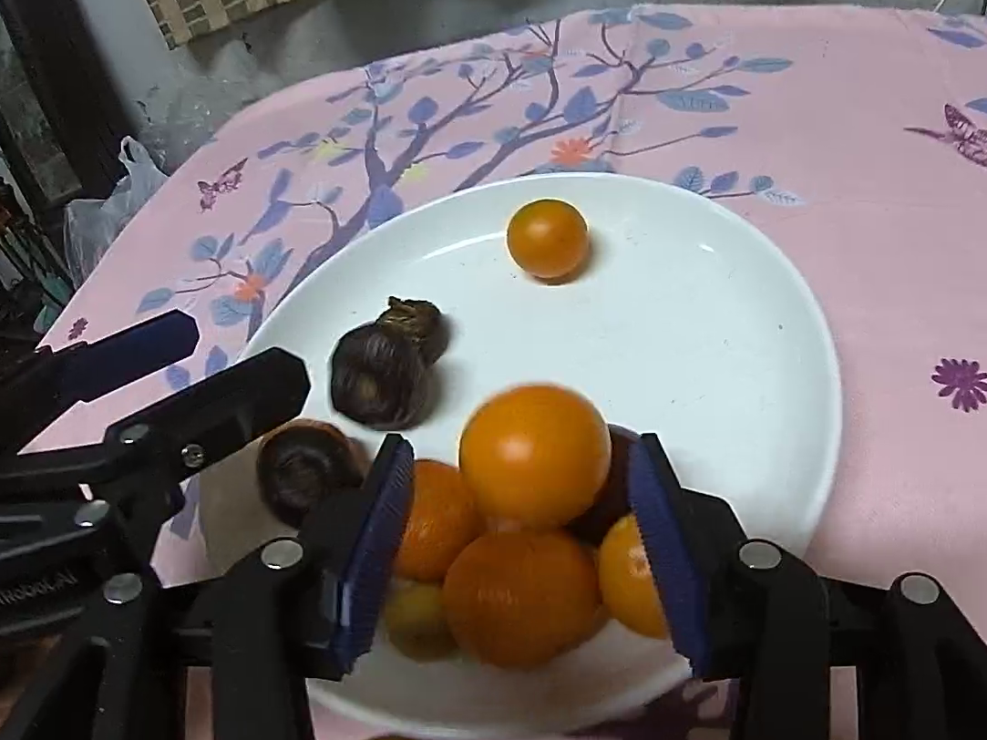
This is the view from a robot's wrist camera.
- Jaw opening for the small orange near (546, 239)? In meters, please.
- Approximately 0.039 meters
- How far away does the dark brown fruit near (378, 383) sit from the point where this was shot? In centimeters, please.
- Approximately 22.3 centimeters
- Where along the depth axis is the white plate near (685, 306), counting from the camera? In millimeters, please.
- Approximately 235 millimeters
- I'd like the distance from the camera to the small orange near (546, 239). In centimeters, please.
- Approximately 25.4 centimeters
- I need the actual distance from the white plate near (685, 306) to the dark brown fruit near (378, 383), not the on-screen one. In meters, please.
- Approximately 0.133 meters
